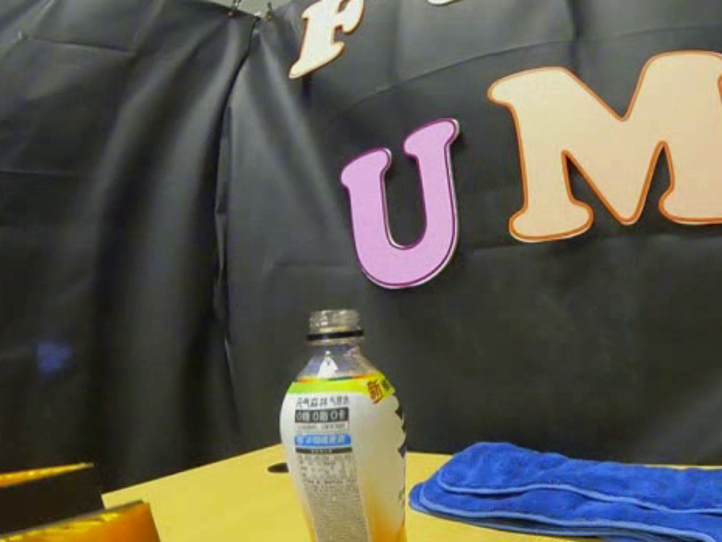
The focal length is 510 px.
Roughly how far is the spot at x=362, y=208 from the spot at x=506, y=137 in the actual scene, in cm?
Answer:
Just about 34.7 centimetres.
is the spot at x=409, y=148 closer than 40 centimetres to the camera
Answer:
No.
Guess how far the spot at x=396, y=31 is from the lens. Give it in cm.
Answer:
Around 113.0 centimetres.
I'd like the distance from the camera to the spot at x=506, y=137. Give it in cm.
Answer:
82.3 centimetres from the camera.
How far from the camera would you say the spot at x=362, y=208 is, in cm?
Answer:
I'd say 104.6 centimetres.
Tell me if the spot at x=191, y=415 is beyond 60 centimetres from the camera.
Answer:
Yes.
